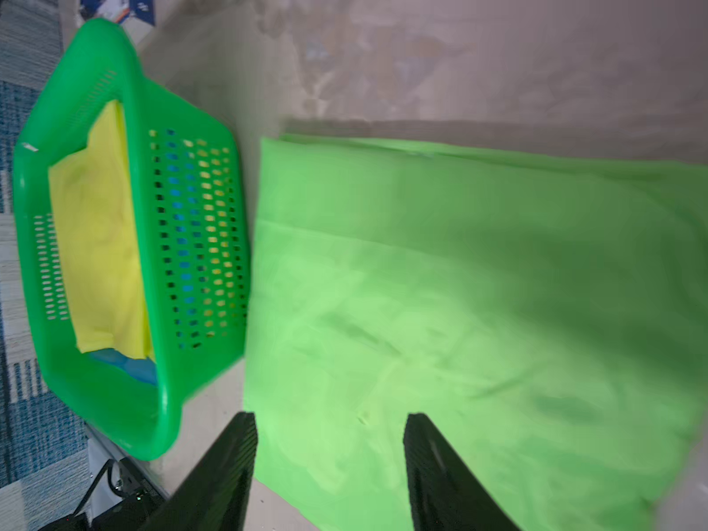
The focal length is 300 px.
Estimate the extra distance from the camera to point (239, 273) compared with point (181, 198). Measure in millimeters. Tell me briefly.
The depth gap between point (181, 198) and the farther point (239, 273) is 49mm.

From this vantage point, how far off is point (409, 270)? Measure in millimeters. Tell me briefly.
Seen from the camera, point (409, 270) lies at a depth of 158mm.

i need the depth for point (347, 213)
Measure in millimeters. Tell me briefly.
Along the camera's viewing axis, point (347, 213) is 172mm out.

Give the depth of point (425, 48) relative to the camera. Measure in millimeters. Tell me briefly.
The distance between the lens and point (425, 48) is 163mm.

